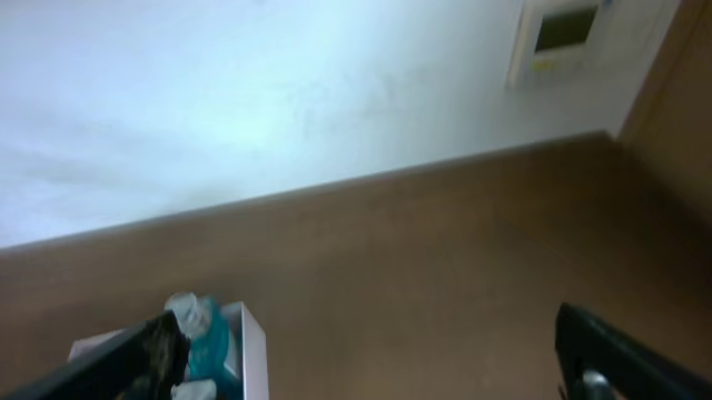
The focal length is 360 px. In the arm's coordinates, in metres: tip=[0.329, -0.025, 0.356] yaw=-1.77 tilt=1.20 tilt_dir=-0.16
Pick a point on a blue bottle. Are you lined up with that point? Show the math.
Blue bottle: pixel (214, 357)
Going straight down, the gripper lands: below the picture
Gap right in the picture ≈ -0.160 m
Gap up in the picture ≈ 0.088 m
Picture right, in the arm's axes = (cos(yaw), sin(yaw)) = (cos(-1.77), sin(-1.77)) = (-0.198, -0.980)
Picture up, in the arm's axes = (-sin(yaw), cos(yaw)) = (0.980, -0.198)
Move = gap right × picture right + gap up × picture up = -0.160 × (-0.198, -0.980) + 0.088 × (0.980, -0.198) = (0.118, 0.139) m
Goal = tip + move = (0.329, -0.025) + (0.118, 0.139) = (0.447, 0.114) m
Length of the move = √(0.118² + 0.139²) = 0.182 m
Lined up (within 0.02 m)? 0.182 ≥ 0.02, so no
